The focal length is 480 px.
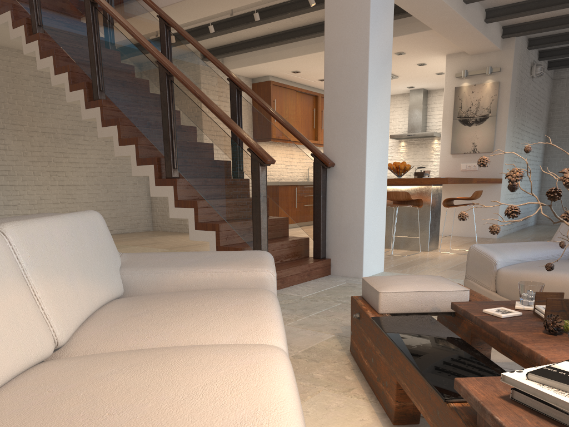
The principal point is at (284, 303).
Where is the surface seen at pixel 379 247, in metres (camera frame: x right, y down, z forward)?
(0.92, -0.54, 4.70)

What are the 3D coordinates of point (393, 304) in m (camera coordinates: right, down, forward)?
(0.47, 0.00, 2.10)

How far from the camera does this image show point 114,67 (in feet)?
15.0

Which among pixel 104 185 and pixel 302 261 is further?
pixel 104 185

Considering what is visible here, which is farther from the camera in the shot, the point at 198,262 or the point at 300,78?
the point at 300,78

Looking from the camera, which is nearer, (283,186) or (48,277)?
(48,277)

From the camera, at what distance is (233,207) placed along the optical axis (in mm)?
4028

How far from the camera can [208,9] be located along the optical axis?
5689mm

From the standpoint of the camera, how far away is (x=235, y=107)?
16.0 feet

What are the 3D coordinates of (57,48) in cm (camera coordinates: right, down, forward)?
(-247, -277, 527)

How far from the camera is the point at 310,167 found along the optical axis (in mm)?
4543

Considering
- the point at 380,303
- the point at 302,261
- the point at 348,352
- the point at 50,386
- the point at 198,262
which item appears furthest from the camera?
the point at 302,261

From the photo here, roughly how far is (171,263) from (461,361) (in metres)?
1.38

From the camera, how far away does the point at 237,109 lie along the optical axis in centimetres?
489

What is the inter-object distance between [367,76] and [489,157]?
422cm

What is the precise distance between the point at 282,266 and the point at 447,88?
5.27 m

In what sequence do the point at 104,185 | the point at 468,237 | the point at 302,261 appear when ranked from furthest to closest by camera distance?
the point at 104,185 > the point at 468,237 > the point at 302,261

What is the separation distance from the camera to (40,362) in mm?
1328

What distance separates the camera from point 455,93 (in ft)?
24.9

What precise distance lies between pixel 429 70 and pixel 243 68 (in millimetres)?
3310

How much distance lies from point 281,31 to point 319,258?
14.2 ft

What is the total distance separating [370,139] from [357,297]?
235 cm

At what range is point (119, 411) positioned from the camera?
929mm
